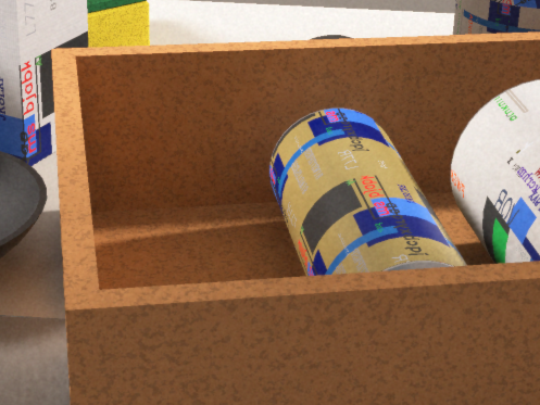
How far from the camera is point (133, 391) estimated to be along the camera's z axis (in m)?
0.360

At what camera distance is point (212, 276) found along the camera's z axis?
0.501 m

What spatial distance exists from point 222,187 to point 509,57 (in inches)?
5.36

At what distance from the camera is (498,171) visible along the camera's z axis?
46.8 centimetres

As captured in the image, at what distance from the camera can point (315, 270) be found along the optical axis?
44.6 centimetres

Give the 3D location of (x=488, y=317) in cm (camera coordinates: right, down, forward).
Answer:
(6.4, 3.3, 36.9)

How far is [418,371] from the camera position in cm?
37.4

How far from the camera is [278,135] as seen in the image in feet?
1.782

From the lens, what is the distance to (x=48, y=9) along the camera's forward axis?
0.569 m

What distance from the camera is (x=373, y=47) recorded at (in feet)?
1.745

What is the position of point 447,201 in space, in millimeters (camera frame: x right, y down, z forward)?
(79, 0, 564)

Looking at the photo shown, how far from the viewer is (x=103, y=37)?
697 millimetres

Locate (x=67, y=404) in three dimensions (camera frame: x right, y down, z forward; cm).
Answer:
(-6.9, 6.9, 43.1)
